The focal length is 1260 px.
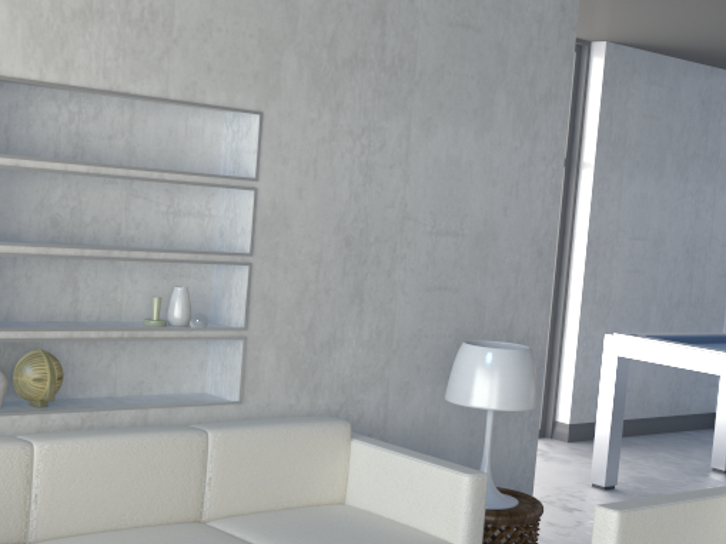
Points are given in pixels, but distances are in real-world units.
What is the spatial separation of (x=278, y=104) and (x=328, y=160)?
28 cm

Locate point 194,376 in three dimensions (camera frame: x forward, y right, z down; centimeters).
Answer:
(448, -58, 36)

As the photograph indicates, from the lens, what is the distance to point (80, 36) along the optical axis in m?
3.88

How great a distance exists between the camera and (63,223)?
4.13 m

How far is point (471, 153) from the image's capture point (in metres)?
4.90

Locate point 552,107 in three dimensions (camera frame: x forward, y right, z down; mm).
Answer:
(5153, 776, -671)

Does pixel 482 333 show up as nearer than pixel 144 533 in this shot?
No

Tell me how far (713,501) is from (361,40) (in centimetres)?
200

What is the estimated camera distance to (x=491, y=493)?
4.59 meters

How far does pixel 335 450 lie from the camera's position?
170 inches

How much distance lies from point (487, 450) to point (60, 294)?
1601 mm

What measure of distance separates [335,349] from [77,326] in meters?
0.95

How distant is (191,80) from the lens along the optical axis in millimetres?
4120

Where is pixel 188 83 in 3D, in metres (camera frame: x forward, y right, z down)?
(4.12, -0.55, -0.60)

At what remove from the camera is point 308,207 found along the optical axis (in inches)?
175

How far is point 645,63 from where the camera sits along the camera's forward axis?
797cm

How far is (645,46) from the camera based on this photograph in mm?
7762

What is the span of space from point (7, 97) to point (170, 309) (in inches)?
32.8

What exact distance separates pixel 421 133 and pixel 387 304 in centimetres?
65

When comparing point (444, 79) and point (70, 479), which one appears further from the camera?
point (444, 79)

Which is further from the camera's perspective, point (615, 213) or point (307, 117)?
point (615, 213)

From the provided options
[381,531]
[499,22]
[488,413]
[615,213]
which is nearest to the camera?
[381,531]

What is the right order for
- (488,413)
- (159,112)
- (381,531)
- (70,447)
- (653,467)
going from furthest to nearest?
1. (653,467)
2. (488,413)
3. (159,112)
4. (381,531)
5. (70,447)
